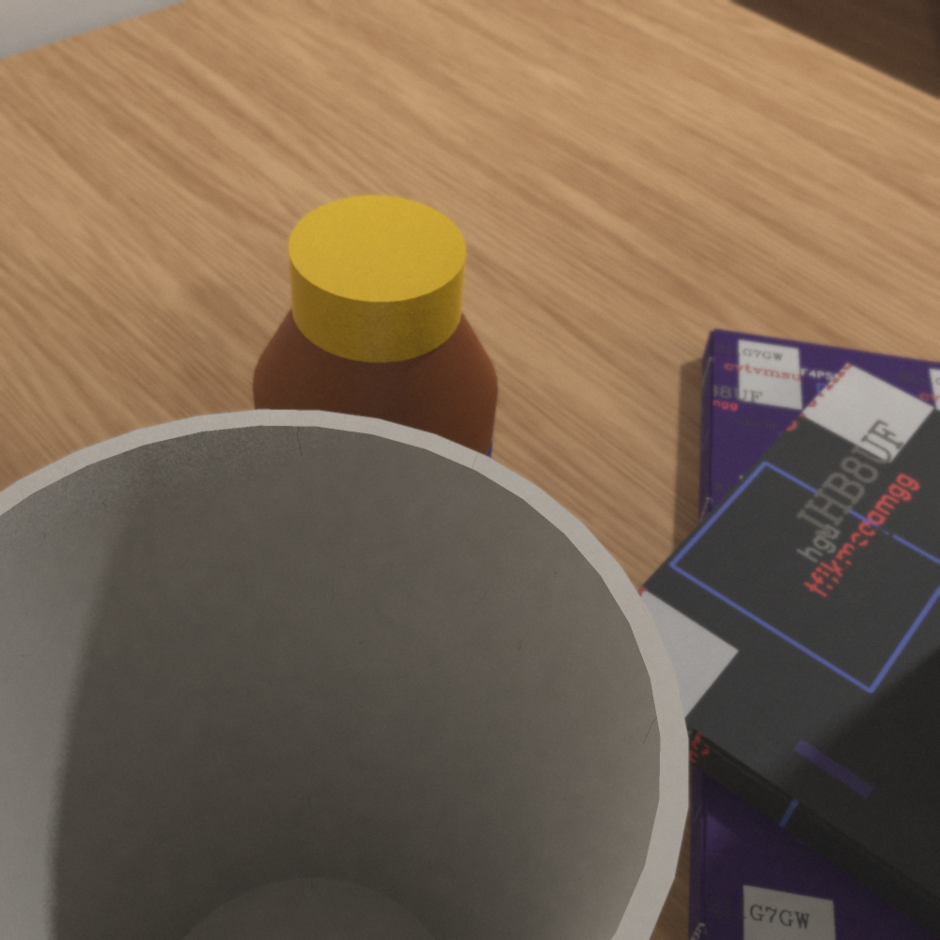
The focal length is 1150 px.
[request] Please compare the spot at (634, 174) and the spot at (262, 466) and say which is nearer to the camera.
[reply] the spot at (262, 466)
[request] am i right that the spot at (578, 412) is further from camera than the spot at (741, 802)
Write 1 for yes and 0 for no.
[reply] 1
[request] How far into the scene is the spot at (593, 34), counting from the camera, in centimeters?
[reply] 47.0 centimetres
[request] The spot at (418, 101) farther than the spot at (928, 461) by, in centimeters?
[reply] 14.1 centimetres
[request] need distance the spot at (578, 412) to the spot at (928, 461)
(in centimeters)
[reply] 9.1 centimetres
